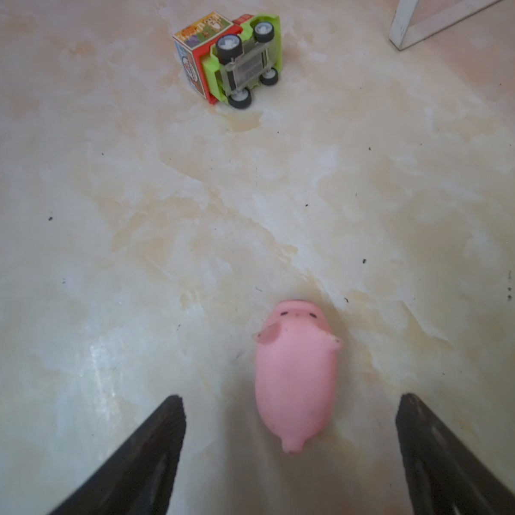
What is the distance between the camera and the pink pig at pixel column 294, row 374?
3.9 in
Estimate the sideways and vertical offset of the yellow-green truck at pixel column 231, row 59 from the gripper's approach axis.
1.2 in left and 4.0 in up
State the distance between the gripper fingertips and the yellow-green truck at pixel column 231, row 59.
5.9 in
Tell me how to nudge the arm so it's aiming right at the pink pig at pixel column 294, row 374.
0.1 in right and 0.3 in up
